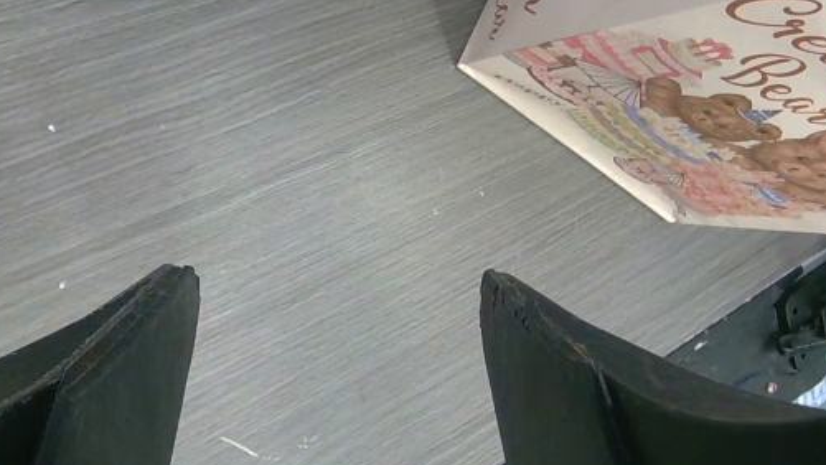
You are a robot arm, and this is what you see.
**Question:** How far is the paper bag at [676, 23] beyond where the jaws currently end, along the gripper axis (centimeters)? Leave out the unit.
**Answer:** 13.2

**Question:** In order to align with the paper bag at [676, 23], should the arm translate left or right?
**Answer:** right

